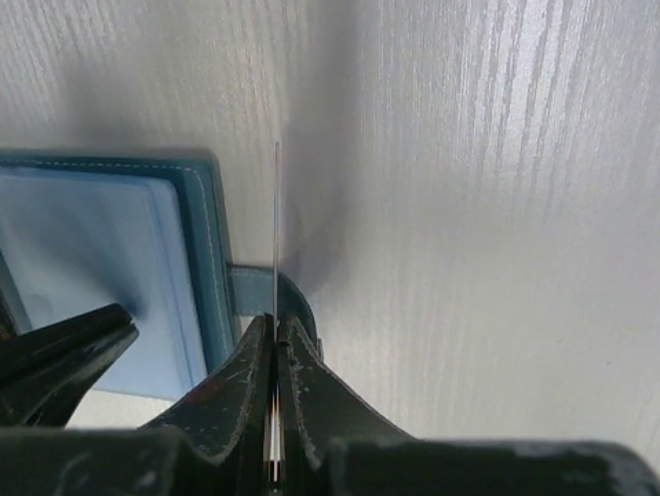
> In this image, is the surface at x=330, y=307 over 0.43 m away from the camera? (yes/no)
no
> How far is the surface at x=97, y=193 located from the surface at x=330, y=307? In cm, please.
8.6 cm or so.
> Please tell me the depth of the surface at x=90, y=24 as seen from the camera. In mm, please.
About 143 mm.
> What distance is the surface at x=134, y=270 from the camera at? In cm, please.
Roughly 17.8 cm from the viewpoint.
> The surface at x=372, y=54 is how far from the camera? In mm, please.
Around 142 mm.
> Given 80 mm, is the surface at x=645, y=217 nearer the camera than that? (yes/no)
no
